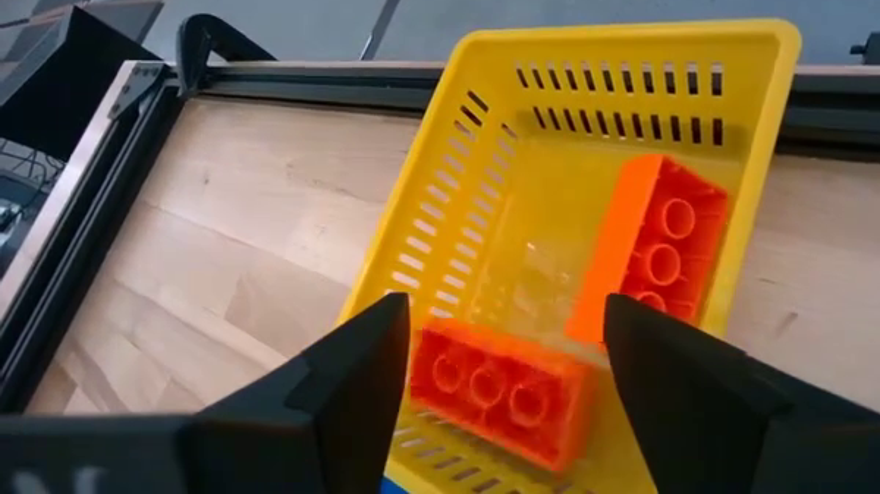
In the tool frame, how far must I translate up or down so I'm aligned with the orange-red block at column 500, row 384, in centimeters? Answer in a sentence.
For the arm to point straight at the orange-red block at column 500, row 384, its up/down shift in the gripper frame is 4.3 cm down.

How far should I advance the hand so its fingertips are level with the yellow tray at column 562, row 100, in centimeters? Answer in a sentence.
The yellow tray at column 562, row 100 lies ahead of the gripper tips, along the gripper axis, by 9.6 cm.

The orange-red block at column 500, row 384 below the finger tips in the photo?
Yes.

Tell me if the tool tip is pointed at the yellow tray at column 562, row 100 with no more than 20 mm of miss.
no

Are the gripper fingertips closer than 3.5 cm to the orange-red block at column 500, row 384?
no

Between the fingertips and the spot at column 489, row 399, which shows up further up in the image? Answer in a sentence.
In the image, the fingertips appear further up.

